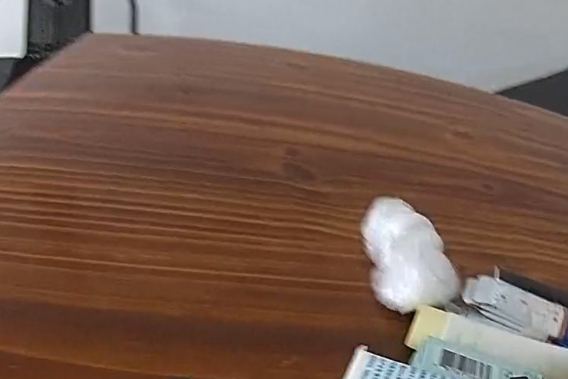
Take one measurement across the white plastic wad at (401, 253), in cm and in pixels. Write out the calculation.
True size ≈ 4.1 cm
Endpoints: (371, 260), (443, 244)
Apparent size = √((443 - 371)² + (260 - 244)²) = 74 px
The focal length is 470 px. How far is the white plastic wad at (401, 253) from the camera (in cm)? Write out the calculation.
Distance = focal length · true size / apparent size = 470 · 4.1 / 74 = 26.0 cm
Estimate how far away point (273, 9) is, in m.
1.613
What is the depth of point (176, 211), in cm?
28.4
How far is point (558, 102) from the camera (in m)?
1.836
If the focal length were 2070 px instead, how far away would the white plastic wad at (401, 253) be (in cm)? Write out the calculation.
Distance = focal length · true size / apparent size = 2070 · 4.1 / 74 = 114.7 cm
